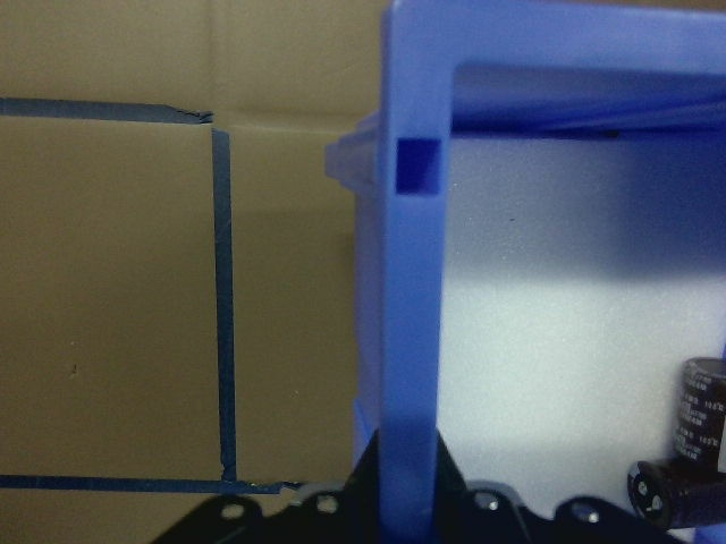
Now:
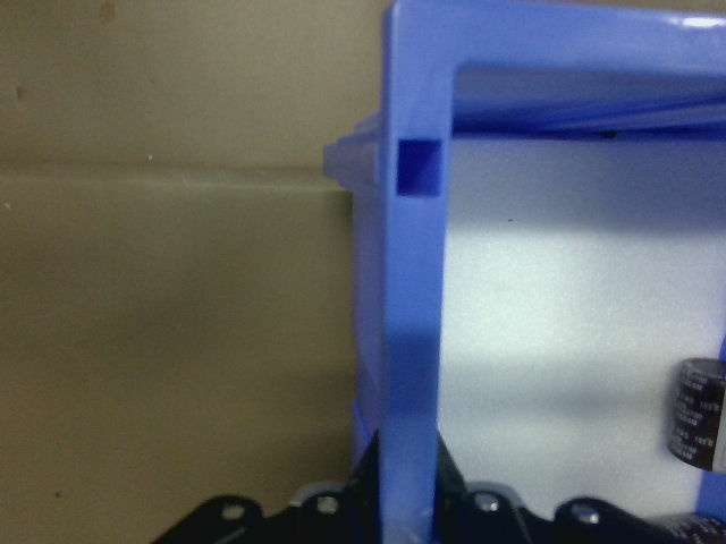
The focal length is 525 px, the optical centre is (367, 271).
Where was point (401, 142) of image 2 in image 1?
moved
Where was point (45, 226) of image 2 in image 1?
out of view
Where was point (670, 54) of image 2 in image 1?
moved
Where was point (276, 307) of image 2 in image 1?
out of view
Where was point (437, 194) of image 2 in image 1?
moved
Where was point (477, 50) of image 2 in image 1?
moved
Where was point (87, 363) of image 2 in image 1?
out of view
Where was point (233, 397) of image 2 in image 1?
out of view
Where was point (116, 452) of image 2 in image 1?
out of view
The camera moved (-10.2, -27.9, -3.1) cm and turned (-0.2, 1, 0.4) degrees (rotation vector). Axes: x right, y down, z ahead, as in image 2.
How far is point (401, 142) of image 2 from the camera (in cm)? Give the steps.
In image 1: it moved, so can't triangulate
Depth by eye ≈ 10.2 cm
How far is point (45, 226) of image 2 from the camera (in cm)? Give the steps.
In image 1: out of view, so can't triangulate
Depth by eye ≈ 27.1 cm
